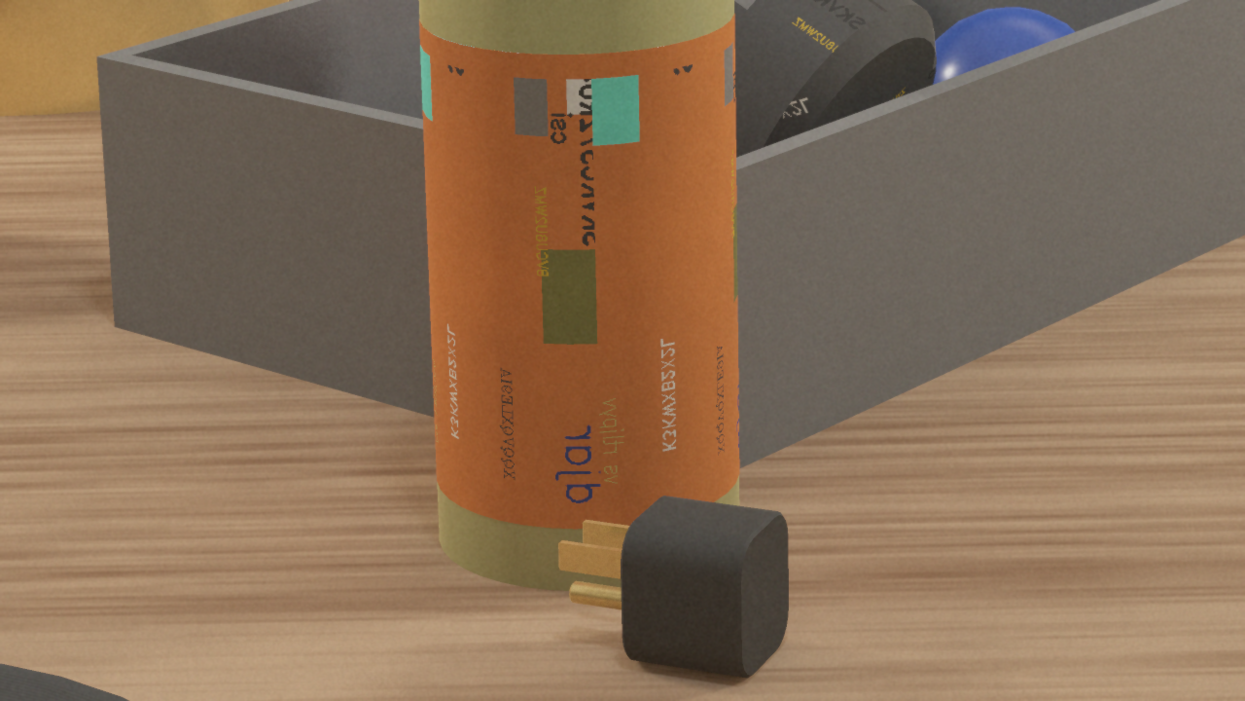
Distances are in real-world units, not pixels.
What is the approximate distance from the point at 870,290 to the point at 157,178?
0.635 feet

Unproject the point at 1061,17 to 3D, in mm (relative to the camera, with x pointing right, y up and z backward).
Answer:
(133, 101, -1190)

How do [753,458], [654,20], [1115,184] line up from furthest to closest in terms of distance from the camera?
[1115,184] → [753,458] → [654,20]

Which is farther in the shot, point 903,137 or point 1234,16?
point 1234,16

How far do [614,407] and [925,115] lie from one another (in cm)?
15.5

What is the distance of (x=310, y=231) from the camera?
0.997 m

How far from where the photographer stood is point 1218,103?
108.7 centimetres

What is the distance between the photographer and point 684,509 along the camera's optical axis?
32.90 inches

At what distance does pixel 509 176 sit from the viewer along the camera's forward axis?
0.849 m

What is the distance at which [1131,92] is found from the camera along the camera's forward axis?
105.1cm

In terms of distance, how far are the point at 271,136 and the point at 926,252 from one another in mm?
168

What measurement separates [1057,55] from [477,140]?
0.224 m

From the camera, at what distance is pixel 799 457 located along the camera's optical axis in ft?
3.130

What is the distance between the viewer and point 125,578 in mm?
890

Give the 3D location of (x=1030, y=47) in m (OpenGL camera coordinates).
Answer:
(0.115, 0.085, -1.106)

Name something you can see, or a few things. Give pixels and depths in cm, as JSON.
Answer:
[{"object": "plug", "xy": [691, 582], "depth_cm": 82.2}]

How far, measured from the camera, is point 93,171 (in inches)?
47.06

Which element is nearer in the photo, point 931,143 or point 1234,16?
point 931,143
